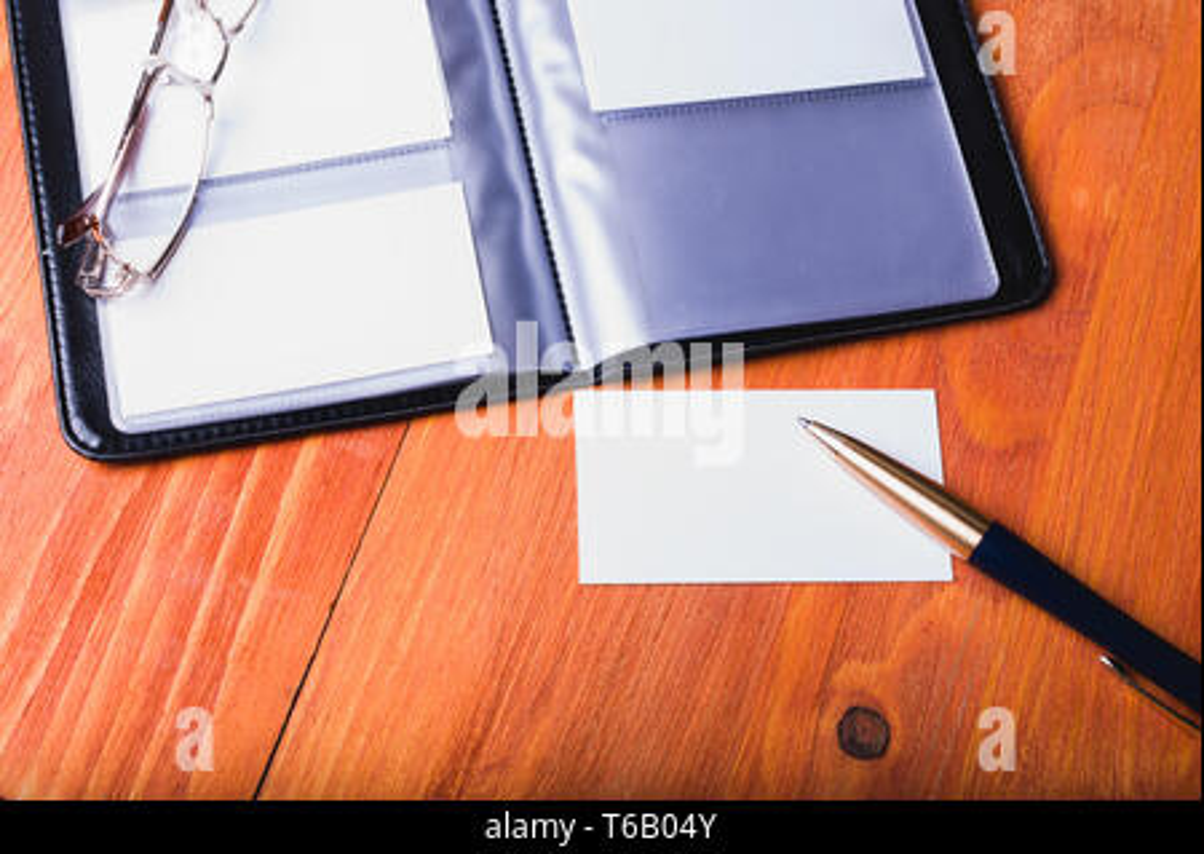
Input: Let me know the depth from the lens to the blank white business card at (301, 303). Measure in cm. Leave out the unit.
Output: 38.0
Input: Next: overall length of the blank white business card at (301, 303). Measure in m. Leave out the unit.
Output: 0.090
